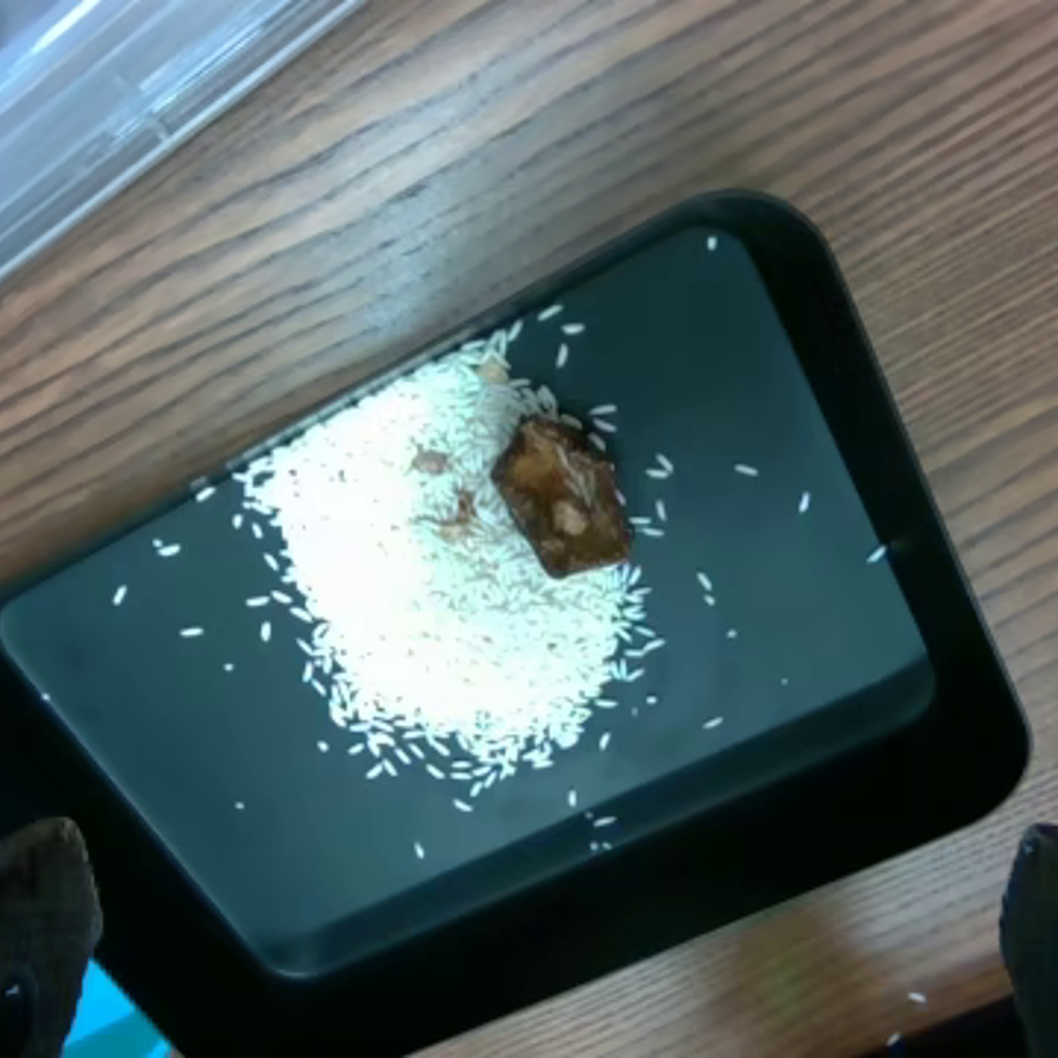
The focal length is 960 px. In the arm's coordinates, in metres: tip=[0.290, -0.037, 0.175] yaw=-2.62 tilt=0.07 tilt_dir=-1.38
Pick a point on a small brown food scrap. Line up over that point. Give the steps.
Small brown food scrap: pixel (556, 483)
Spot straight below the gripper: (533, 435)
Offset right in the picture ≈ 0.006 m
Offset up in the picture ≈ -0.012 m
Picture right, in the arm's axes = (cos(yaw), sin(yaw)) = (cos(-2.62), sin(-2.62)) = (-0.867, -0.498)
Picture up, in the arm's axes = (-sin(yaw), cos(yaw)) = (0.498, -0.867)
Move = offset right · picture right + offset up · picture up = 0.006 · (-0.867, -0.498) + (-0.012) · (0.498, -0.867) = (-0.011, 0.007) m
New position = tip + move = (0.290, -0.037) + (-0.011, 0.007) = (0.279, -0.030) m
Distance to move = √((-0.011)² + 0.007²) = 0.013 m
Lined up to begin with (within 0.02 m)? 0.013 < 0.02, so yes
